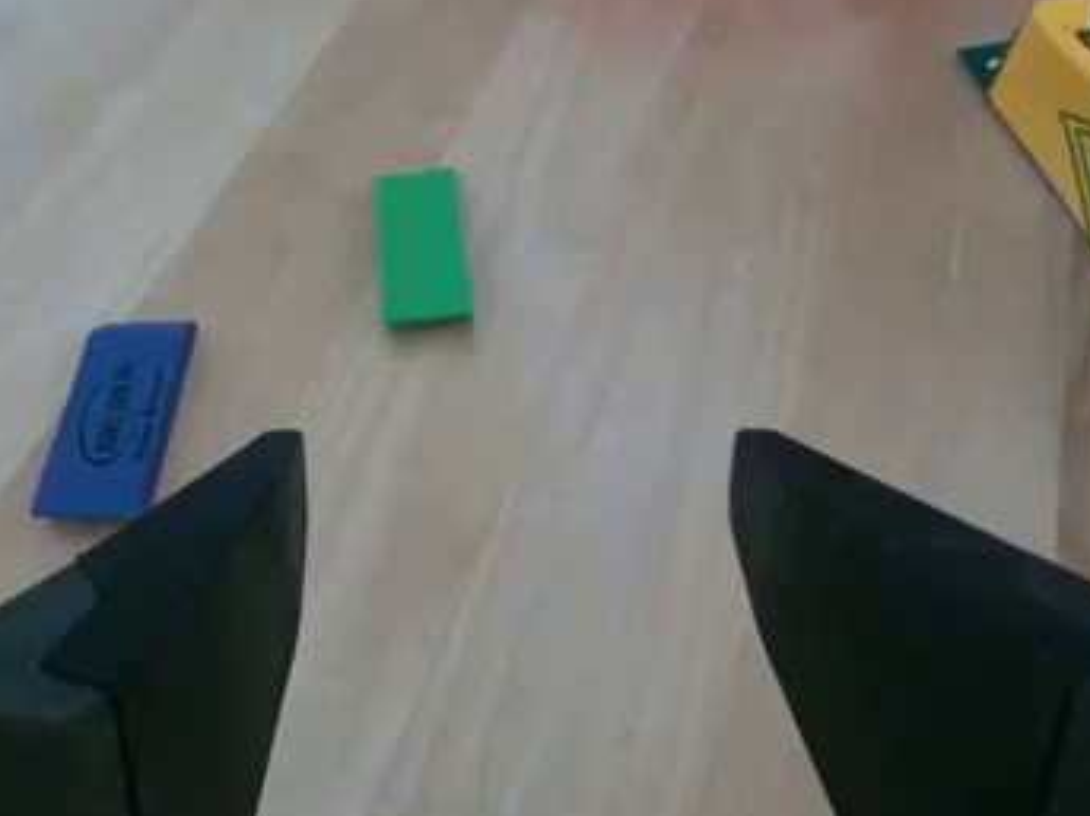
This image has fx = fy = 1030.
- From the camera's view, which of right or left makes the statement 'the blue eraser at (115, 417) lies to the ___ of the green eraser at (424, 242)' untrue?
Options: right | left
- right
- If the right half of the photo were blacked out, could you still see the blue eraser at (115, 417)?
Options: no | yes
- yes
